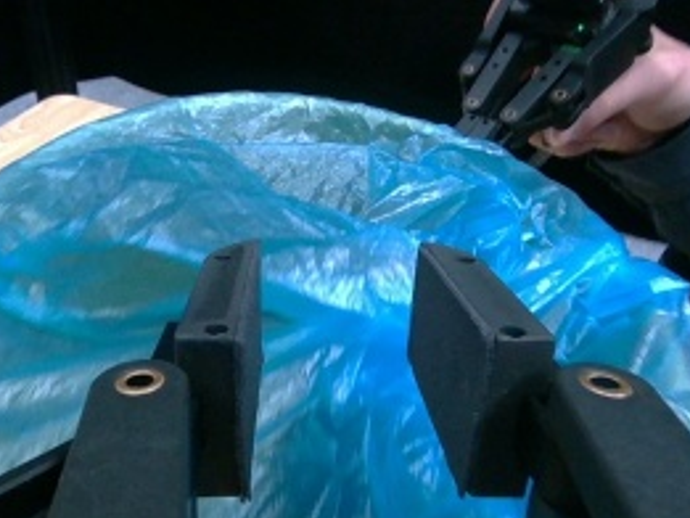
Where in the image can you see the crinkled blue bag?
[122,244]

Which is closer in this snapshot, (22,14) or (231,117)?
(231,117)

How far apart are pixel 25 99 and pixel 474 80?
1837 millimetres

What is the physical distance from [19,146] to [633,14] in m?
0.52

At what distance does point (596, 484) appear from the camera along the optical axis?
0.06m

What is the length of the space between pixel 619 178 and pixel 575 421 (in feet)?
1.17

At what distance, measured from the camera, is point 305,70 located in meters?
1.26

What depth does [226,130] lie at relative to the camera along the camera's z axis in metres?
0.22

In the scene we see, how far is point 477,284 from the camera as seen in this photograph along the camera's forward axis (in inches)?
3.64

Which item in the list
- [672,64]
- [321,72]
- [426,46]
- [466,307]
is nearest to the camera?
[466,307]

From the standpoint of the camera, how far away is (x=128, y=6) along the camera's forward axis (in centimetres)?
139.6

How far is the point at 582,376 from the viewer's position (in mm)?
74

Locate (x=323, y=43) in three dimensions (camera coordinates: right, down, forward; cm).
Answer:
(-4.7, -44.7, 120.2)

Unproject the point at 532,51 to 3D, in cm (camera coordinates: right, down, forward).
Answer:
(9.1, -10.2, 29.5)

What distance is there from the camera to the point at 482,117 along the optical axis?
0.29 metres

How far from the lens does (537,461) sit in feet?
0.25

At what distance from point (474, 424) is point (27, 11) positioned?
1.58 m

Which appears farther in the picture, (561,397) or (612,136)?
(612,136)
